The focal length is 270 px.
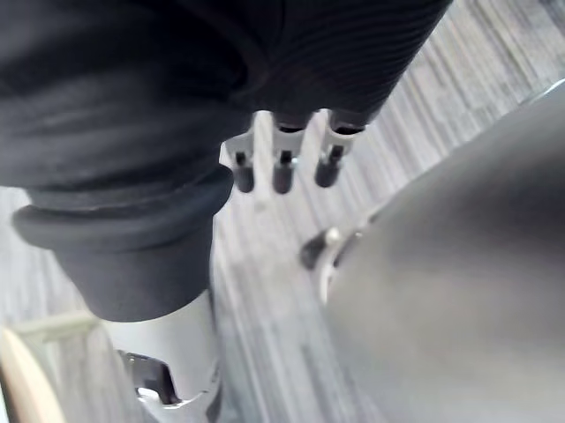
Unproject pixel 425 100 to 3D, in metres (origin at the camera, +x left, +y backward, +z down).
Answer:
(-0.331, -0.582, -0.267)

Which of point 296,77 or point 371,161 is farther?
point 371,161

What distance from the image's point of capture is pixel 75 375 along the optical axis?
790 mm

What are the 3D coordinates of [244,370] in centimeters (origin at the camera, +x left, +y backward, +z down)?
(7.4, -63.4, 35.3)

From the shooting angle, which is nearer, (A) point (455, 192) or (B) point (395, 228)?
(A) point (455, 192)

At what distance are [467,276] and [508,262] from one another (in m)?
0.02

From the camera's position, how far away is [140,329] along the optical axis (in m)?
0.08

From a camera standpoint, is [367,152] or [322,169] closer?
[322,169]

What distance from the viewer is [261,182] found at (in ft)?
2.17

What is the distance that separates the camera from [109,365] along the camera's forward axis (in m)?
0.75

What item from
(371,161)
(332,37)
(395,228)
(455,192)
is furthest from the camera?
(371,161)

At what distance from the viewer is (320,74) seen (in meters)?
0.06

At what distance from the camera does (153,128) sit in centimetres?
4.6

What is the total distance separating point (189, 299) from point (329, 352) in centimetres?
57.6

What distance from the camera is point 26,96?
3.8 centimetres

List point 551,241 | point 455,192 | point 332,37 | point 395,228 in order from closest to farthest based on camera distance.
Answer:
point 332,37, point 551,241, point 455,192, point 395,228

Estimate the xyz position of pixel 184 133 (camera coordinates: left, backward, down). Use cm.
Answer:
(1.7, -5.0, -1.7)

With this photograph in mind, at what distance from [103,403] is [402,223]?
0.97 m

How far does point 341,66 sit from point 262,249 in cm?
59.4

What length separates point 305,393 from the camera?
1.913ft

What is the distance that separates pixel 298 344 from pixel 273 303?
104 millimetres

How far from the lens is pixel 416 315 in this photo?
132 millimetres

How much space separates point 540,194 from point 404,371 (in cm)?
10.3
